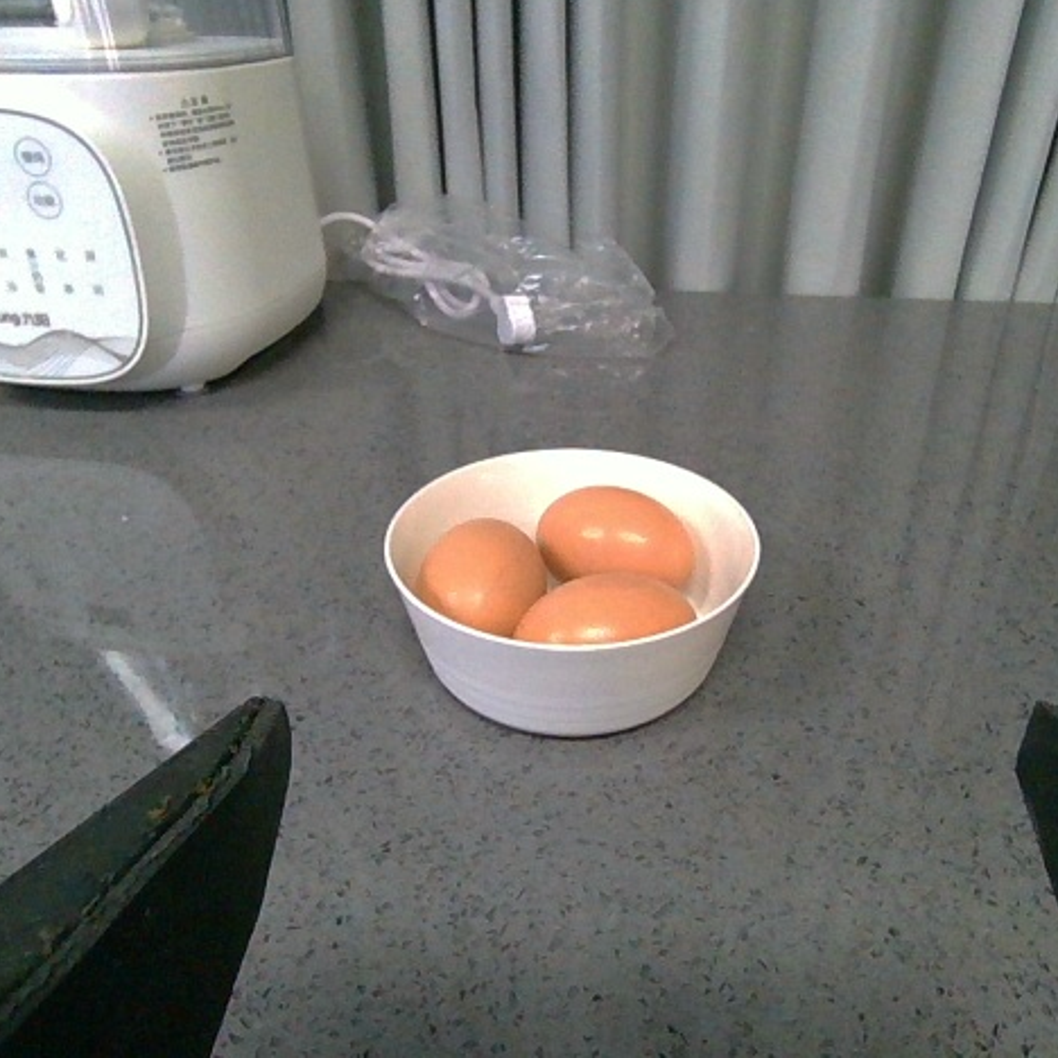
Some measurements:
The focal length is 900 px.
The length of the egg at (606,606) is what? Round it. I'd guess 5 cm.
